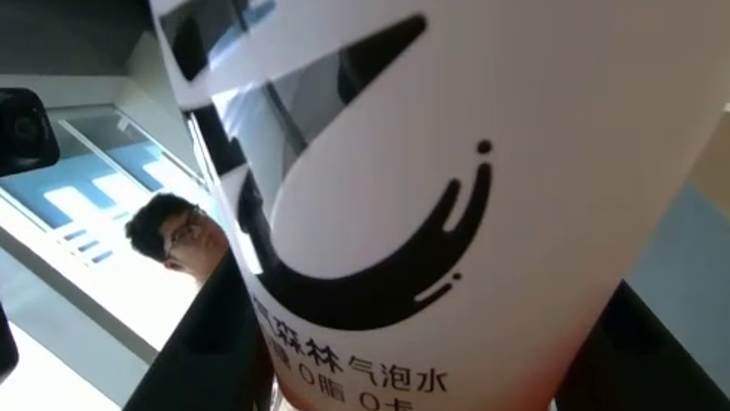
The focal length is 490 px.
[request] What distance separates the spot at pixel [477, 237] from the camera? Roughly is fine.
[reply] Approximately 0.05 m
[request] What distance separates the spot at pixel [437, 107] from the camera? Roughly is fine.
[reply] Approximately 0.05 m
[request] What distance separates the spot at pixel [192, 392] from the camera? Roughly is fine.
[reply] Approximately 0.07 m
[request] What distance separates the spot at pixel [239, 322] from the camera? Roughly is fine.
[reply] Approximately 0.09 m
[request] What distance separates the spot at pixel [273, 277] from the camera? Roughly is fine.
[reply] Approximately 0.06 m
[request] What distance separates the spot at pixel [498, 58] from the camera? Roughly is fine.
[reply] Approximately 0.04 m
